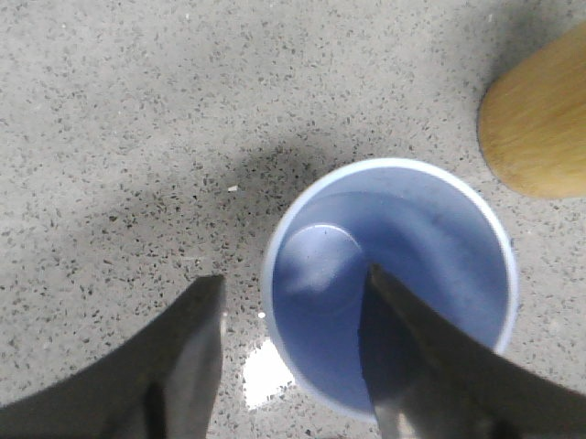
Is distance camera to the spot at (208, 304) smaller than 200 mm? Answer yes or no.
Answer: Yes.
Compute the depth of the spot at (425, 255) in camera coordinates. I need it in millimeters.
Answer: The camera is separated from the spot at (425, 255) by 176 mm.
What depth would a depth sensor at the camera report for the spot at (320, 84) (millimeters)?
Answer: From the lens, the spot at (320, 84) is about 248 mm away.
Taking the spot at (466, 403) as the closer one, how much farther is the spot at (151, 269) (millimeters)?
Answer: How much farther the spot at (151, 269) is than the spot at (466, 403) from the camera: 158 mm.
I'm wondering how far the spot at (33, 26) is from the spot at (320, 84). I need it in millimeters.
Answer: Measured point to point, the spot at (320, 84) and the spot at (33, 26) are 150 mm apart.
